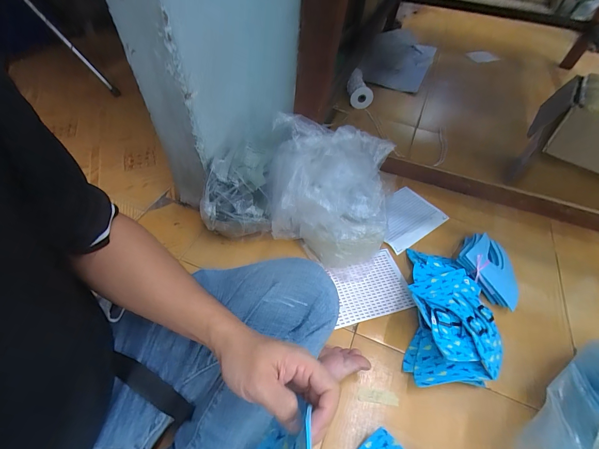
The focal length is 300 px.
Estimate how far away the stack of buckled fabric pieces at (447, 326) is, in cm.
57.4
